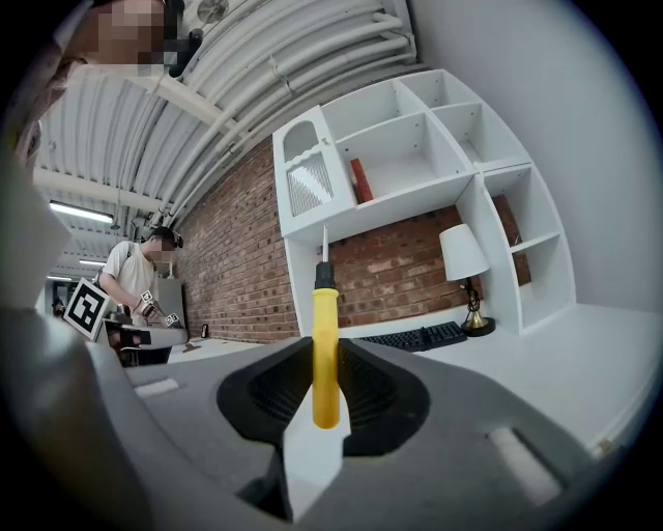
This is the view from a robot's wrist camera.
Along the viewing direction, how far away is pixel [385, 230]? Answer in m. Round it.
0.74
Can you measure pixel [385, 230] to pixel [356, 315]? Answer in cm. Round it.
45
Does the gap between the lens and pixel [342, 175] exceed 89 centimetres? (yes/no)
no
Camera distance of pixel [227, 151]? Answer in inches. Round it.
49
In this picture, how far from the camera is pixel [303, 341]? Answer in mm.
98
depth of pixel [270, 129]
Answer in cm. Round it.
116
